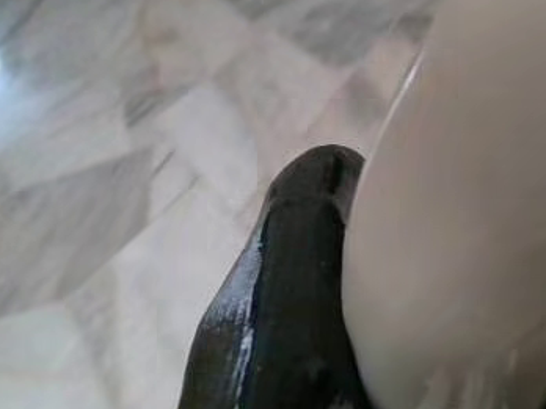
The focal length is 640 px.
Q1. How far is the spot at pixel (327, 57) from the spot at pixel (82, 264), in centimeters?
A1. around 55.5 centimeters

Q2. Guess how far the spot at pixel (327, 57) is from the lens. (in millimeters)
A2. around 1134 millimeters

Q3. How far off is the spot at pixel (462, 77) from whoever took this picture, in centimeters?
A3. around 8.3 centimeters

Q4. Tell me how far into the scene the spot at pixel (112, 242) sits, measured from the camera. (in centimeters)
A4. around 113.2 centimeters

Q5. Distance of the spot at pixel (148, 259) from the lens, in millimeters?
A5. around 1068 millimeters

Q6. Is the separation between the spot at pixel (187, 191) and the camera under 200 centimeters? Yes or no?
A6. yes

